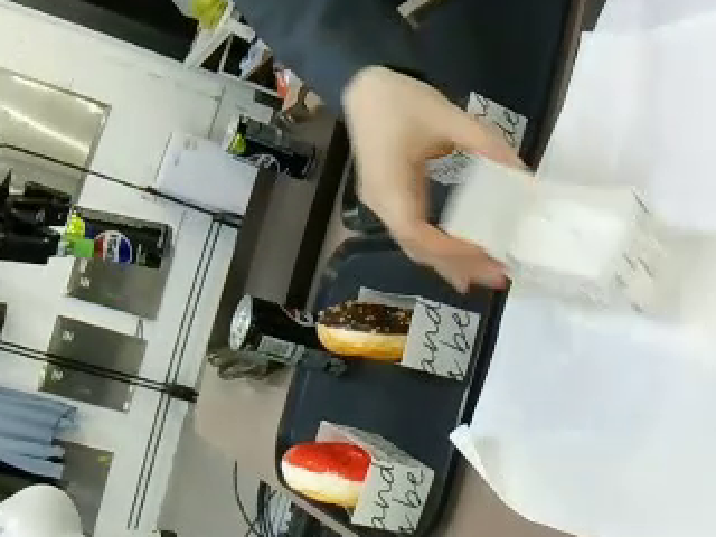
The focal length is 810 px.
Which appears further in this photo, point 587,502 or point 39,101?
point 39,101

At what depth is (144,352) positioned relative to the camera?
174.53 inches

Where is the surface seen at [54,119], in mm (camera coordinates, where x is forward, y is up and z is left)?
(4268, 851, 1686)

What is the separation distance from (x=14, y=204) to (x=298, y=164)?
0.377 metres

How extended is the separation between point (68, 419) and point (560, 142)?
4213 millimetres

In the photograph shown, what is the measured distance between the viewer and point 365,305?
623 mm

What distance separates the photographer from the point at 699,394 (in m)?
0.377

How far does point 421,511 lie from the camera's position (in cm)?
56.5

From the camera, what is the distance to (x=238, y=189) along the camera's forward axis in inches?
183.15

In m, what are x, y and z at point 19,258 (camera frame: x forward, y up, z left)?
(0.813, 0.016, 0.361)

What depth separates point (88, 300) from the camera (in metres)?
4.315

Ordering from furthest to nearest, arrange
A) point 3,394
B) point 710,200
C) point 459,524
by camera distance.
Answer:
point 3,394 > point 459,524 > point 710,200

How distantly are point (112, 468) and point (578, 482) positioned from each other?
4313 millimetres

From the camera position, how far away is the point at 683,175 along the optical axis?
0.419m

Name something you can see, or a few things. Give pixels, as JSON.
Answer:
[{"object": "white paper sleeve", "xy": [560, 240]}]

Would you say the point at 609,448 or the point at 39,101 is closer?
the point at 609,448

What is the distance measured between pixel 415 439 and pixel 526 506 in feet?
0.666

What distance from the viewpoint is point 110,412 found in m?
4.347
